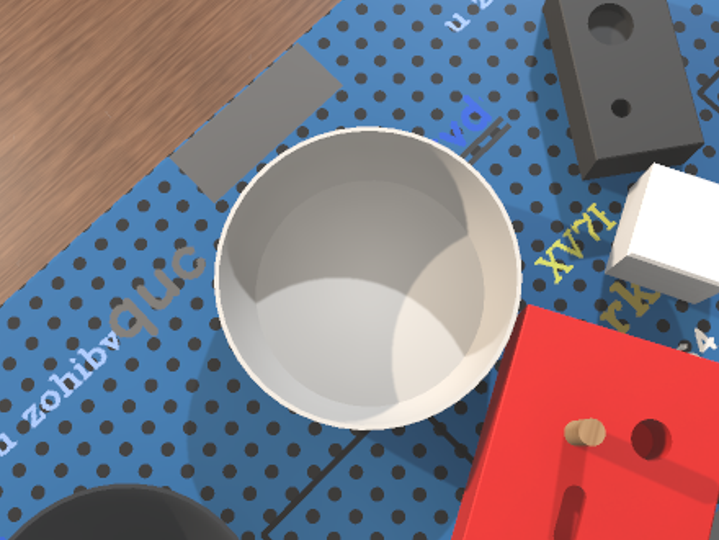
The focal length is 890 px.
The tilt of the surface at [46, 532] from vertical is 34°.
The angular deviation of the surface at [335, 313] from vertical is 90°.
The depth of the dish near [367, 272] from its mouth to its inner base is 3.1 centimeters.
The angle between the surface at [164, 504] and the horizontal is 56°.
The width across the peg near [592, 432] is 0.7 centimeters.
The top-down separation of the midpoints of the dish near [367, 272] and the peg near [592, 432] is 7.5 centimeters.
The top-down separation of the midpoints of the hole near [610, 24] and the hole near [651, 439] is 13.4 centimeters.
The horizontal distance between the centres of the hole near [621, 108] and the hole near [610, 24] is 3.0 centimeters.
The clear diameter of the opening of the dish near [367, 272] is 8.9 centimeters.
